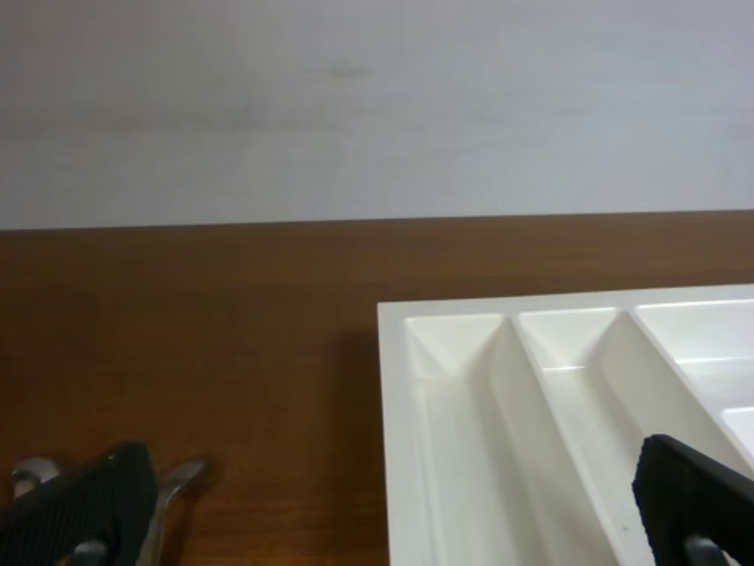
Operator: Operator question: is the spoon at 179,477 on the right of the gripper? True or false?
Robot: False.
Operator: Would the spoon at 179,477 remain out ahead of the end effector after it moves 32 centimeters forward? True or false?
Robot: False.
